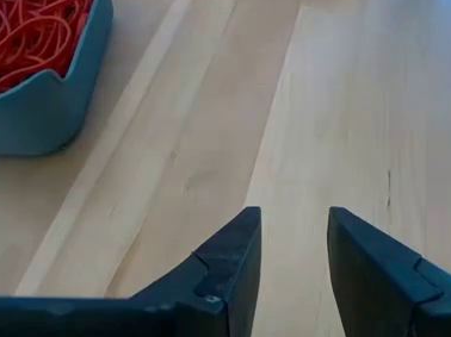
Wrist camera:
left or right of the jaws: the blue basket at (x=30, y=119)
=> Left
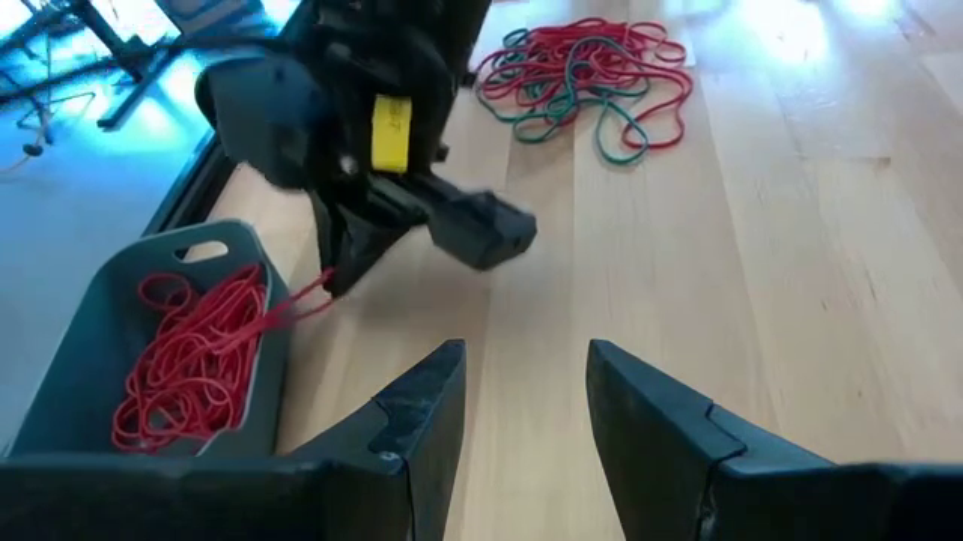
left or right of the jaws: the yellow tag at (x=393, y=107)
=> Left
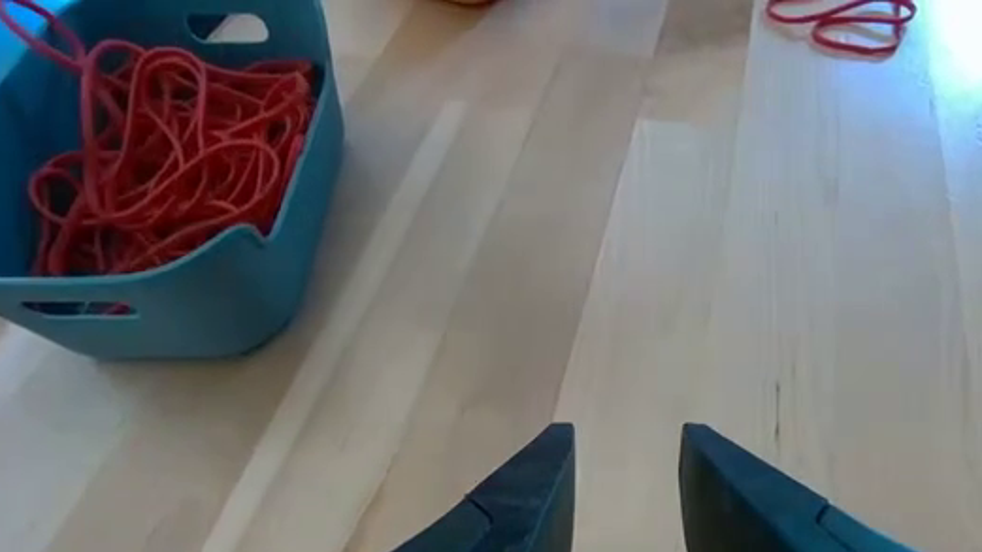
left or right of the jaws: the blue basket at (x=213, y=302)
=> Left
